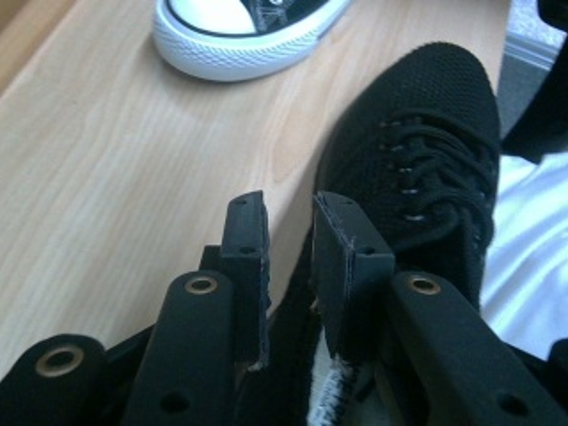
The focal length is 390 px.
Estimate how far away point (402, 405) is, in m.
0.066
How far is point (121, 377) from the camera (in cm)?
6.3
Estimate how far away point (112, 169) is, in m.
0.238
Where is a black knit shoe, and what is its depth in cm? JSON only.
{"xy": [409, 162], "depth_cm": 15.3}
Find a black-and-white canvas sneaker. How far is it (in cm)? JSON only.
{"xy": [229, 39], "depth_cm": 23.3}
